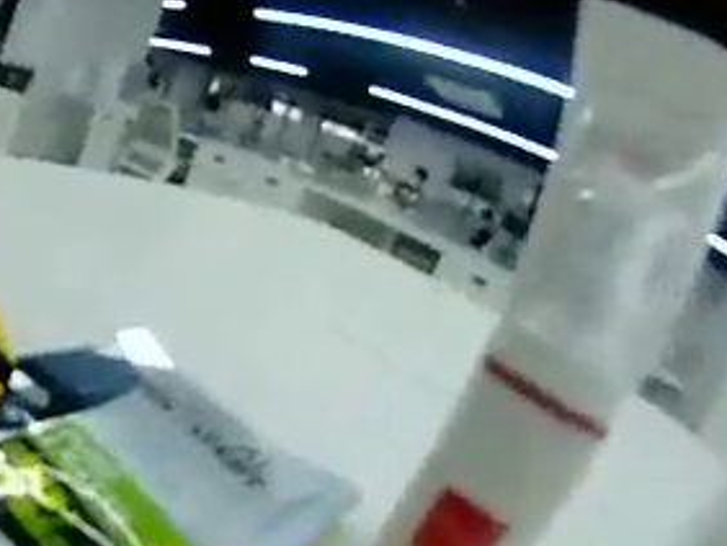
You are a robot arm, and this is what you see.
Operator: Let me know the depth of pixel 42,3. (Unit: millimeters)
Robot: 3780
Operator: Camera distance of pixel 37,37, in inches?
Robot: 149.6
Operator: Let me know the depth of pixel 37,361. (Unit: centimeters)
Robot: 17.2
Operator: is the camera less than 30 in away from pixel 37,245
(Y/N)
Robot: Y
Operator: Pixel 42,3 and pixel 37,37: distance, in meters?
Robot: 0.345
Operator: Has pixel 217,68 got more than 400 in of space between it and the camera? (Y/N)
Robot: N
